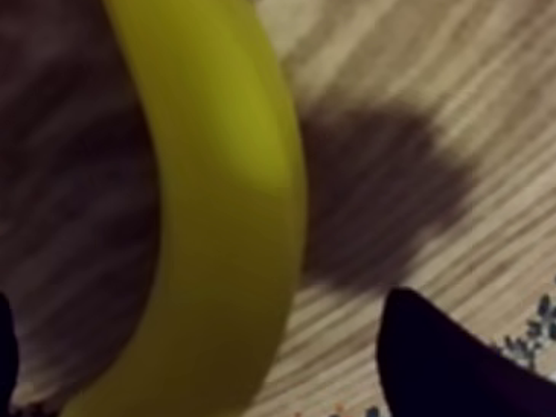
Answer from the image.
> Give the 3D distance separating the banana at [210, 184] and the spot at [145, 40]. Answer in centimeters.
3 cm
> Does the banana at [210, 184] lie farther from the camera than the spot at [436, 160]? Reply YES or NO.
NO
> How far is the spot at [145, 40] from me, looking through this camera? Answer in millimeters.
102 mm
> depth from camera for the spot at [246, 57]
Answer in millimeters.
105 mm
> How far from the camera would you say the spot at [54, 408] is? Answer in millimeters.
160 mm
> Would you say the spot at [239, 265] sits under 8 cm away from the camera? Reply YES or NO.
NO
